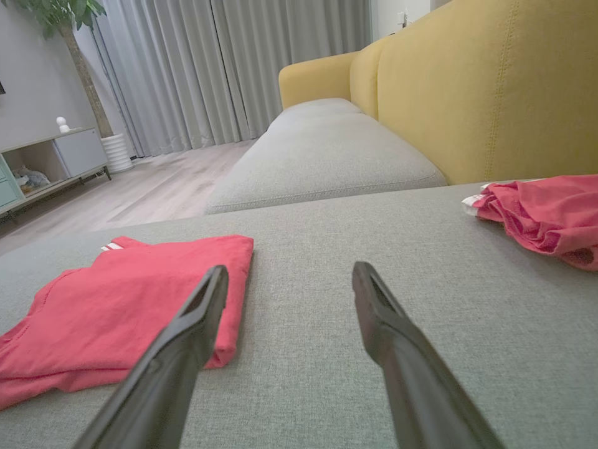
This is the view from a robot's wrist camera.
Check which of point (417, 280) and point (153, 241) is farther from the camera.
1) point (153, 241)
2) point (417, 280)
1
How far is the garment near (123, 300) to point (153, 241)?
1) 31.0 cm
2) 19.4 cm
2
hey which is further back, the garment near (123, 300) or point (414, 194)
1) the garment near (123, 300)
2) point (414, 194)
2
Is point (449, 416) or is point (125, 297) the farther one from the camera?
1) point (449, 416)
2) point (125, 297)
2
Is point (429, 174) more in the foreground than point (534, 408)?
1) Yes
2) No
2
How much is the distance from point (429, 174) to point (414, 194)?
1) 23.8 cm
2) 38.2 cm
1
